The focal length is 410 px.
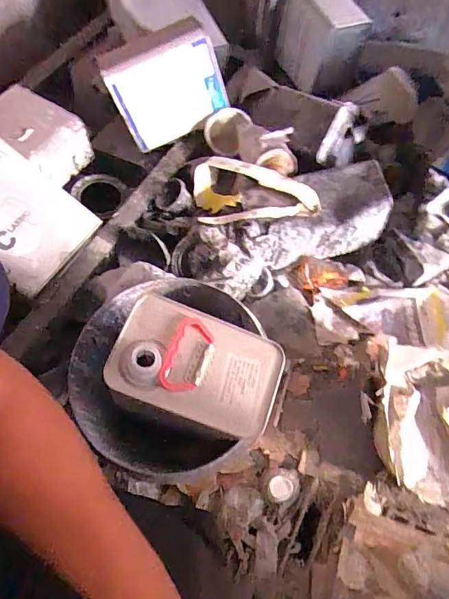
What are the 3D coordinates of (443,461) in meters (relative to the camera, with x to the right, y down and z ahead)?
(0.395, 0.293, 0.727)

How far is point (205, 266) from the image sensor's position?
709 millimetres

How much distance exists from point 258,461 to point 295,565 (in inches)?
6.66

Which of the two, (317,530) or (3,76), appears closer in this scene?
(317,530)

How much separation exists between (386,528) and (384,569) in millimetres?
60

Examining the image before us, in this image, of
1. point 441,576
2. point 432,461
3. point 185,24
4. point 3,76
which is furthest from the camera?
point 3,76

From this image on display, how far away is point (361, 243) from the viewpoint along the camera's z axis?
81.7cm

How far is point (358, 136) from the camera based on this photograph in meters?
0.78

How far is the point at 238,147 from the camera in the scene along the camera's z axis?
0.82 m

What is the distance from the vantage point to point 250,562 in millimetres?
651

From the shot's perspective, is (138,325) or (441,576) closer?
(138,325)

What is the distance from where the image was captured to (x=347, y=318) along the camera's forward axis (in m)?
0.81

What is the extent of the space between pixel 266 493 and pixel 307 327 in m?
0.31

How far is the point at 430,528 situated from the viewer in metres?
0.67

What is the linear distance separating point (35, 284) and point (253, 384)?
0.39 meters

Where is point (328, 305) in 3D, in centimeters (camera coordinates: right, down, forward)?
(20.7, 1.2, 81.8)

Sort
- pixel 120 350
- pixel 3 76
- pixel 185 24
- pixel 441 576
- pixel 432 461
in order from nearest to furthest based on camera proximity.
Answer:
pixel 120 350 → pixel 441 576 → pixel 432 461 → pixel 185 24 → pixel 3 76

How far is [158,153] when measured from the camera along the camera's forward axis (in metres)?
0.86

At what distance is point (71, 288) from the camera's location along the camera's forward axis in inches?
28.01

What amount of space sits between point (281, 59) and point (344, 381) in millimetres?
794

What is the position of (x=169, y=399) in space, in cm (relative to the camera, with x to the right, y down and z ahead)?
(-5.7, 10.5, 43.1)

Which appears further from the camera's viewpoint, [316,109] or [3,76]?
[3,76]

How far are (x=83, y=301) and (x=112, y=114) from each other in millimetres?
396
